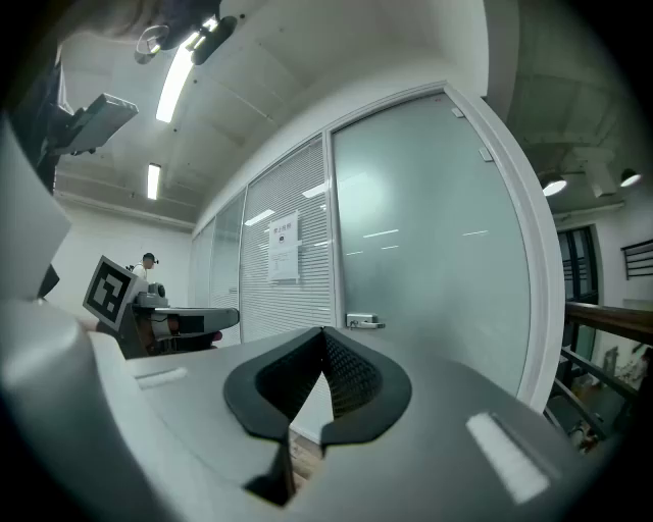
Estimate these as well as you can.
Query: Say whether the spot at [390, 138] is located less than 130 cm from the camera that shot this. Reply YES or NO.
Result: YES.
Query: Say whether the spot at [281, 153] is located less than 300 cm from the camera that shot this. Reply YES or NO.
Result: YES.
Query: Say whether the spot at [251, 336] is located less than 200 cm from the camera that shot this. Reply YES or NO.
Result: YES.
Query: Say whether the spot at [230, 260] is located less than 80 cm from the camera that shot this. Reply YES or NO.
Result: NO.
Query: Say whether the spot at [285, 200] is located less than 48 cm from the camera that shot this. Reply YES or NO.
Result: NO.
Query: Say whether the spot at [271, 241] is located less than 60 cm from the camera that shot this. Reply YES or NO.
Result: NO.
